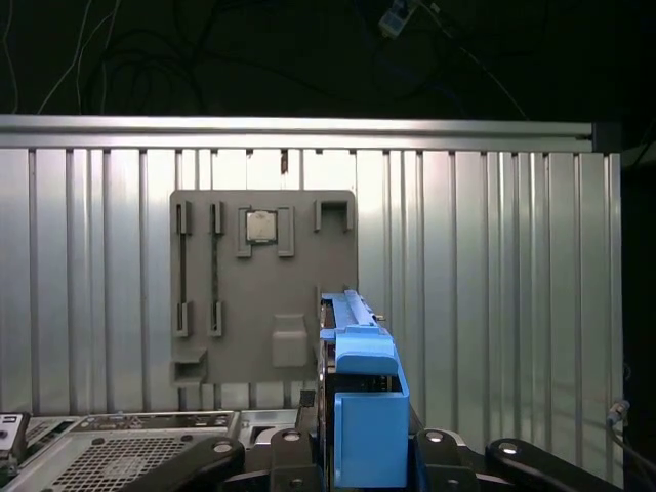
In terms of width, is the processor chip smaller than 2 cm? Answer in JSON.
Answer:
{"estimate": false}
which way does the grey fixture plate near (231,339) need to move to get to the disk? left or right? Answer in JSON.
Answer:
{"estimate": "right"}
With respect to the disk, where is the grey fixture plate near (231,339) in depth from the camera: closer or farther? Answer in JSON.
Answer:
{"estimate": "farther"}
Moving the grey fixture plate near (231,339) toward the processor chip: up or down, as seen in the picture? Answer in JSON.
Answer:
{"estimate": "up"}
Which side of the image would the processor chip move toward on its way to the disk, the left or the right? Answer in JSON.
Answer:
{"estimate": "right"}
